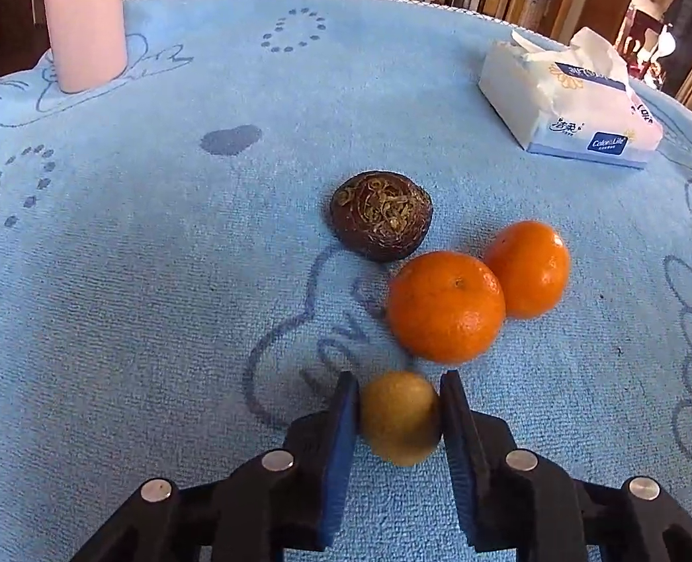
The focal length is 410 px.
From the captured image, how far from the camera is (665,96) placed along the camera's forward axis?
0.333 m

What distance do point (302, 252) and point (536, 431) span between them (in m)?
0.111

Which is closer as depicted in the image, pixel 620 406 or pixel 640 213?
pixel 620 406

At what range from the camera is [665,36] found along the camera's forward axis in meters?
1.737

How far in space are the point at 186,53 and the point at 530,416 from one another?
0.341m

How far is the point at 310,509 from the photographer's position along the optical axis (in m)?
0.067

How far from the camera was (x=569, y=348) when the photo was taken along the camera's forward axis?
0.485 ft

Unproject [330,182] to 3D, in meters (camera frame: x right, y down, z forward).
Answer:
(-0.008, -0.046, 0.187)

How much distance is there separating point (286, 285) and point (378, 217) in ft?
0.142

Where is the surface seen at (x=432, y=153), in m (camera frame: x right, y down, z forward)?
(0.047, -0.071, 0.214)

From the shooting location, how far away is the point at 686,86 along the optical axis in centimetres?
276.3

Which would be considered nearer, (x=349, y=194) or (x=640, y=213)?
(x=349, y=194)

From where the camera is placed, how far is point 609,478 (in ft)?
0.370

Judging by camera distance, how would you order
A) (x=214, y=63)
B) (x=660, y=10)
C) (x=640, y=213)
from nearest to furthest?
(x=640, y=213) < (x=214, y=63) < (x=660, y=10)

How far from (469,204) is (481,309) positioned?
84 millimetres

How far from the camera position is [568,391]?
135 mm

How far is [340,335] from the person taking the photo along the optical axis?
0.467 feet

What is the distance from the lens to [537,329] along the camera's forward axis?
15.1 centimetres

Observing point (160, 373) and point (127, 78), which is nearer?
point (160, 373)

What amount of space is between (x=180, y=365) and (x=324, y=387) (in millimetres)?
50

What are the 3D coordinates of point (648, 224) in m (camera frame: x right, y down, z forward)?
(0.187, -0.036, 0.201)

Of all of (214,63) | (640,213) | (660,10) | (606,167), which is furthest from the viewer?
(660,10)

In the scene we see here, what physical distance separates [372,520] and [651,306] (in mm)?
167
